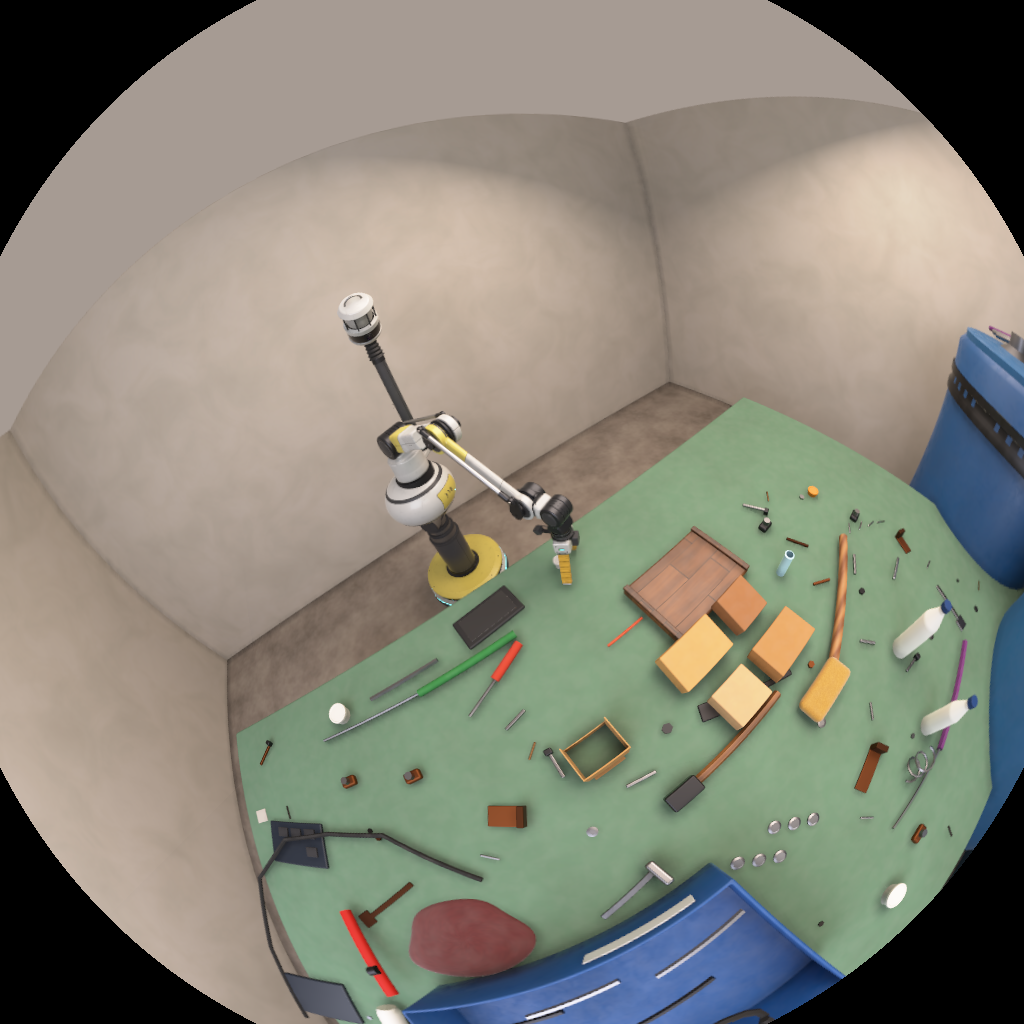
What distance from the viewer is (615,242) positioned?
2.073 meters

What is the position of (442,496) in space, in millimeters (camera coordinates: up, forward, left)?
(65, 1425, 291)

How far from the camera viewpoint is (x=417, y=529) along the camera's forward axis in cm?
257.5

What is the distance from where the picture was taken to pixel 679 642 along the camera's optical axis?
75.7 centimetres

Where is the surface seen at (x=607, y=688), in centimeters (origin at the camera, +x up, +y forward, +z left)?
(-46.5, 80.4, -25.2)

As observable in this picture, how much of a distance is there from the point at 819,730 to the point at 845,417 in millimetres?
2419

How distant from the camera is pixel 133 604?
1332mm

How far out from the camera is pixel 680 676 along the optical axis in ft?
2.328

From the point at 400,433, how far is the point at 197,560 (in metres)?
1.953

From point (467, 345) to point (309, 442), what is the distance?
116.8 centimetres

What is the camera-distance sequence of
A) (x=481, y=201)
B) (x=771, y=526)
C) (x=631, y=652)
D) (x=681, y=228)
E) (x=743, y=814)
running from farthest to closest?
(x=681, y=228)
(x=481, y=201)
(x=771, y=526)
(x=631, y=652)
(x=743, y=814)

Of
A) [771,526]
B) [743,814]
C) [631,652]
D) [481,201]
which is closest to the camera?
[743,814]

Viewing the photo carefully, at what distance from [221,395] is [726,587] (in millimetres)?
2483

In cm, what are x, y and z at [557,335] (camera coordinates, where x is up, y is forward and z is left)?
(130.9, 231.5, -33.7)

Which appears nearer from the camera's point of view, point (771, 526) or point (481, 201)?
point (771, 526)

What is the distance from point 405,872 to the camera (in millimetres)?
518

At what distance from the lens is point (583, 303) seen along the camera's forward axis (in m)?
2.264

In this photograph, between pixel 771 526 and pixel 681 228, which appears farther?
pixel 681 228

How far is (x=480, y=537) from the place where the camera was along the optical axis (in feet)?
6.564

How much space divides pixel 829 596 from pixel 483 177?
2.695 metres

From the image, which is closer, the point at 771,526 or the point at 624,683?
the point at 624,683

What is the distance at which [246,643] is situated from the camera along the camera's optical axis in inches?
85.71

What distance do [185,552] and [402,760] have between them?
2140 millimetres
